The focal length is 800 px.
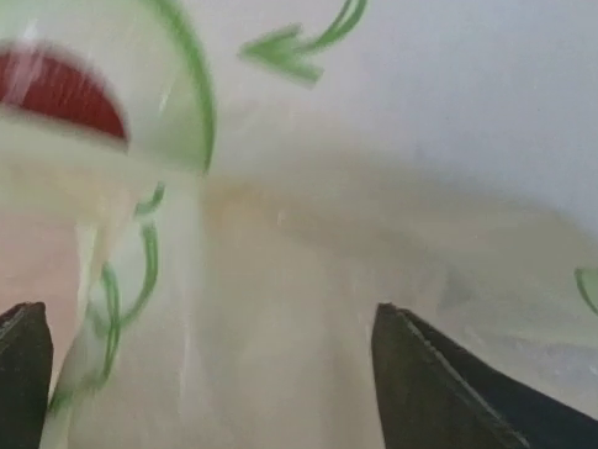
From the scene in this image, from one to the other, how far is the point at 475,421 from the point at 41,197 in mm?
147

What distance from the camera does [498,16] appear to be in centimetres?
23.9

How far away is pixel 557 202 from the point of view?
0.720ft

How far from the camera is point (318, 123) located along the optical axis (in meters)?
0.224

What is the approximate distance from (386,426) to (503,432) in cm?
5.5

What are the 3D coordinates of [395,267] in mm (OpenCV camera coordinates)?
(24, 11, 212)

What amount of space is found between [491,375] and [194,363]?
97 mm

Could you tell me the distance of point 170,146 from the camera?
0.717 feet

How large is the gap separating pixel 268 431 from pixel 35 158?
0.096 metres

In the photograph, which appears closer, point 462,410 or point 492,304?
point 462,410

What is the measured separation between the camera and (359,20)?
0.239 m

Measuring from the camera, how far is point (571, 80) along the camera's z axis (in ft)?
0.764

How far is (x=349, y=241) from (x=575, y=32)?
0.302 feet

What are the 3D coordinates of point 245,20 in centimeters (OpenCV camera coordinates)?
(-1.6, -6.1, 23.7)

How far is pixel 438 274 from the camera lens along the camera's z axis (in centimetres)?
21.3

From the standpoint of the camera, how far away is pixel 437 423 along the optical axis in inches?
4.31

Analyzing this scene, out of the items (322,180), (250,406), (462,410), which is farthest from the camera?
(322,180)

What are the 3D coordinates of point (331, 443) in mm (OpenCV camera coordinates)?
(7, 52, 189)

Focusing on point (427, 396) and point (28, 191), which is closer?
point (427, 396)

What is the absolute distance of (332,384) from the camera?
19.3 centimetres

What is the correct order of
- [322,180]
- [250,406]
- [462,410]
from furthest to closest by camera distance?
[322,180] → [250,406] → [462,410]

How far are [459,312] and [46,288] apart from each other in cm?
10.6

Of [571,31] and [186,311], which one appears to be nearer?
[186,311]
